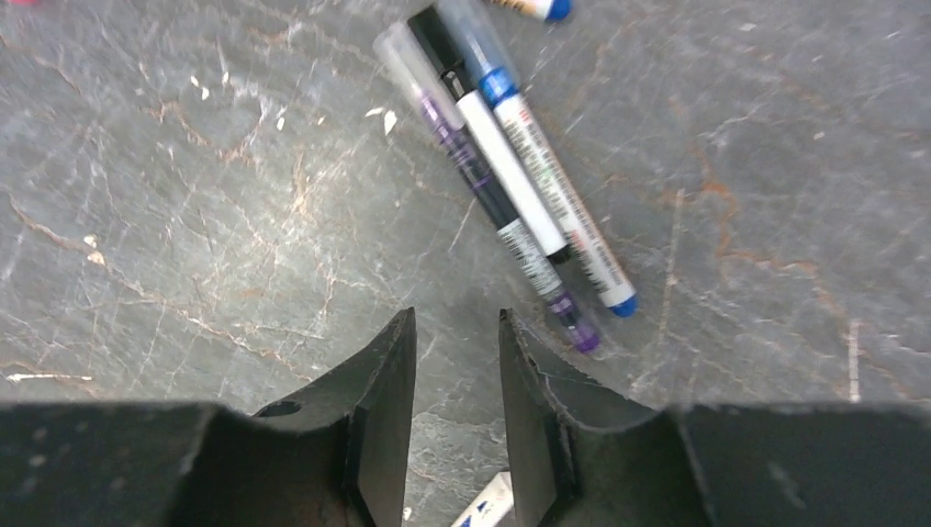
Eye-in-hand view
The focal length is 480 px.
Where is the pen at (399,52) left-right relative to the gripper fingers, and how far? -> The horizontal offset in the image from the tool tip to the pen at (399,52) is 22 millimeters left.
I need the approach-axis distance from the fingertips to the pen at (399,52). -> Looking down the gripper's axis, the fingertips are behind the pen at (399,52) by 91 millimeters.
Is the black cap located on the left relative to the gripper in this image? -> yes
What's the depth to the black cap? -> In camera coordinates, the black cap has a depth of 170 millimeters.
